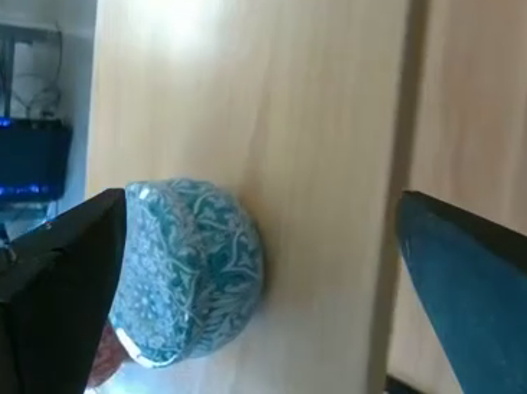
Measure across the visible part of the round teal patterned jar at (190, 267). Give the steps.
True size ≈ 5.5 cm
Edge pixels: (178, 362), (201, 182)
Size in the image = sqrt((201 - 178)^2 + (362 - 182)^2) = 181 px
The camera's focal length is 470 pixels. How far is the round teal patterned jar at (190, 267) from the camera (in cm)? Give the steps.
Distance from the camera = focal length * true size / size in the image = 470 * 5.5 / 181 = 14.3 cm
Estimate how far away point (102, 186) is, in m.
0.254
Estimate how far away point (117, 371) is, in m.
0.231
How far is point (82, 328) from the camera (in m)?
0.082
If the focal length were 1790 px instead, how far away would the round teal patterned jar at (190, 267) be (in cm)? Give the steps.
Distance from the camera = focal length * true size / size in the image = 1790 * 5.5 / 181 = 54.4 cm
